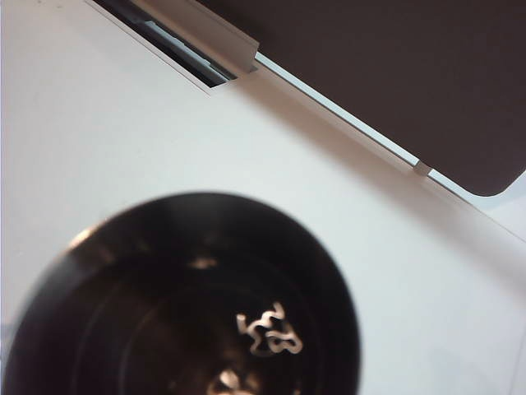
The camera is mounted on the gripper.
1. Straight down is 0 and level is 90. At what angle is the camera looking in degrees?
45°
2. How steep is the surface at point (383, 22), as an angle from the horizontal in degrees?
86°
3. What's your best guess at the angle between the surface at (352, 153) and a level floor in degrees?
0°
